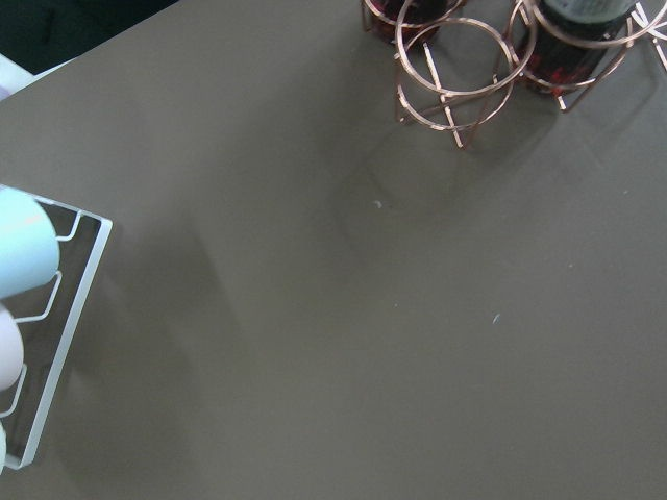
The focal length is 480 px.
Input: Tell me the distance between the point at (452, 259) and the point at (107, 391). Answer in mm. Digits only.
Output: 290
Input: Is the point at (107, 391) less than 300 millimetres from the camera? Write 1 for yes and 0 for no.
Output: 0
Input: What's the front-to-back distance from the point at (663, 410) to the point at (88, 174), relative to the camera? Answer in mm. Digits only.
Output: 81
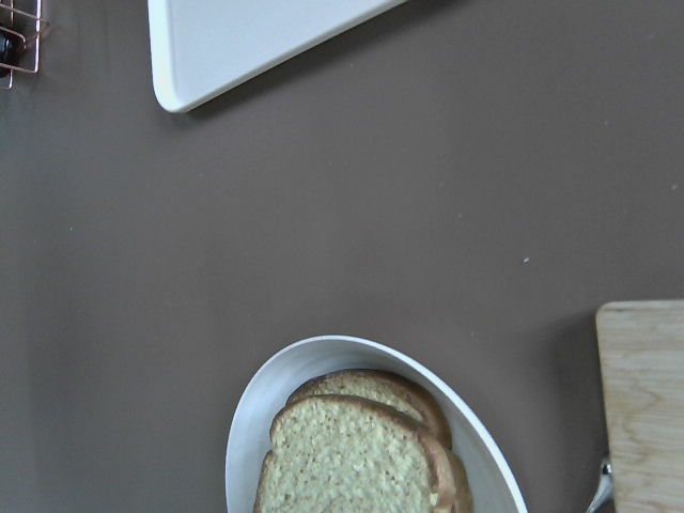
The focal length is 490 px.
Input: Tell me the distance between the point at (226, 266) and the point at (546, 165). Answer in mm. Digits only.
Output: 230
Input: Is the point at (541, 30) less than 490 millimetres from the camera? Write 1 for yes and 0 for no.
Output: 1
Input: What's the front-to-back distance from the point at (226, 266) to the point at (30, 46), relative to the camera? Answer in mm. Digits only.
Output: 233
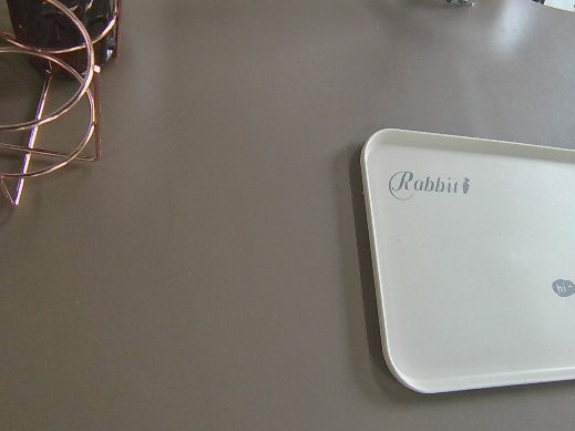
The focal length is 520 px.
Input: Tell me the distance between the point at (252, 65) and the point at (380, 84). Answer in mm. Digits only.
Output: 125
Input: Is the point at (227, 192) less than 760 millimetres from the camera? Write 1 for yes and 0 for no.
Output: 1
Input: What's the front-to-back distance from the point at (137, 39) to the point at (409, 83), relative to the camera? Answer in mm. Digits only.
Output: 81
